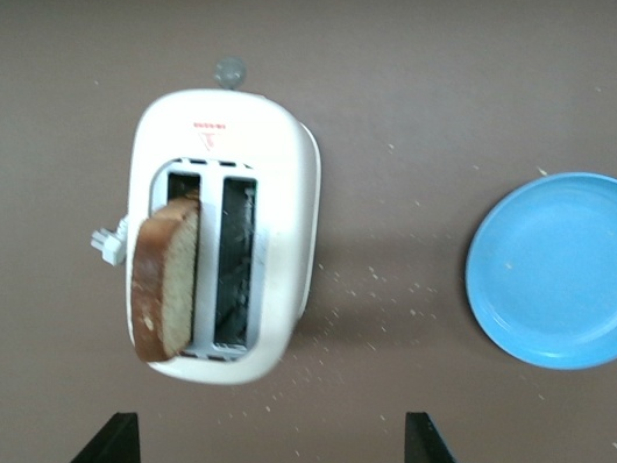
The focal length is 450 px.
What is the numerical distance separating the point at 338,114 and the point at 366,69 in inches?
2.05

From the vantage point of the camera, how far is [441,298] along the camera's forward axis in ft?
1.575

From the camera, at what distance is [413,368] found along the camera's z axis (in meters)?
0.491

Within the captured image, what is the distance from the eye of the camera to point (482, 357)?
0.483m

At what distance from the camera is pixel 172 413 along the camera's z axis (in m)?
0.518

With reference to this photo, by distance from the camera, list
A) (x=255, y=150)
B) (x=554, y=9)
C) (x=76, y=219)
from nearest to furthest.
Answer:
(x=255, y=150) → (x=554, y=9) → (x=76, y=219)

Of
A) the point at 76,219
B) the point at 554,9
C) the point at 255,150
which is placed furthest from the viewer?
the point at 76,219

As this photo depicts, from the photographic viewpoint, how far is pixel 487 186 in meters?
0.464

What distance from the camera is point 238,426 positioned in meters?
0.514

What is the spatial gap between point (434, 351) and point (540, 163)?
0.223 m

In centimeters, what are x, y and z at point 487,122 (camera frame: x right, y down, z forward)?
(17.9, -10.9, 45.8)

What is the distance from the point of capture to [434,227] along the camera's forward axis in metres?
0.473

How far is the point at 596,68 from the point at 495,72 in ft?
0.313

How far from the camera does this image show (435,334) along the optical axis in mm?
484

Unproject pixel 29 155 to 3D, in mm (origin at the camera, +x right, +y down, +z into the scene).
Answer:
(-310, -85, 497)

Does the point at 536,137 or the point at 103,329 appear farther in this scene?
the point at 103,329

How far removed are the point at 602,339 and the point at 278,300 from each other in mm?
352

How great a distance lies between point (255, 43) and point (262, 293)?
0.274 meters

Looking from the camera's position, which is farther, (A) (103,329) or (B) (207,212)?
(A) (103,329)

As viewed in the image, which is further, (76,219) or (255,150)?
(76,219)

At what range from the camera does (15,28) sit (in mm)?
483

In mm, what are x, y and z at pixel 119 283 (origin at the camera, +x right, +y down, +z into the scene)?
(-215, 59, 506)

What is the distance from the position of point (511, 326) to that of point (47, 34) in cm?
58.0
